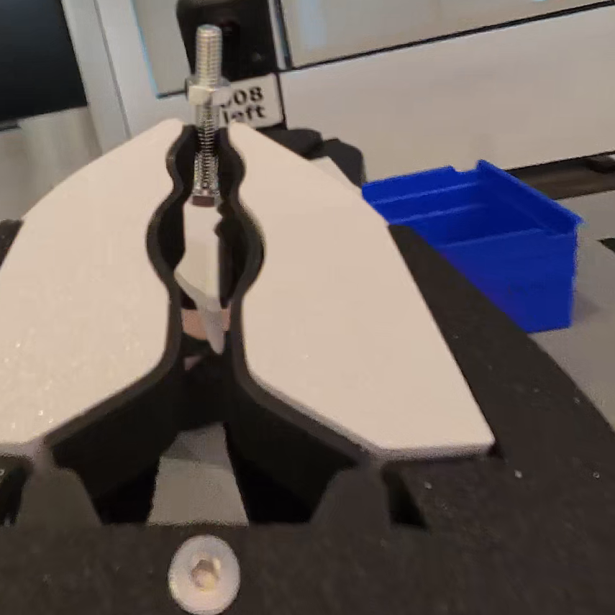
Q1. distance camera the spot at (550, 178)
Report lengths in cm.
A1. Roughly 298.9 cm.

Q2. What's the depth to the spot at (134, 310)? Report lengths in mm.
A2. I'd say 78 mm.

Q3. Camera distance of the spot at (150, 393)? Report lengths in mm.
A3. About 70 mm.

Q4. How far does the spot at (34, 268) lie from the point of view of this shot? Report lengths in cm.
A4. Approximately 8.0 cm.

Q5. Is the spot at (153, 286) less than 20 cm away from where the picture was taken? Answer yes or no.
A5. yes

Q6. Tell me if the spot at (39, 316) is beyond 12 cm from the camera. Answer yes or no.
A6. no

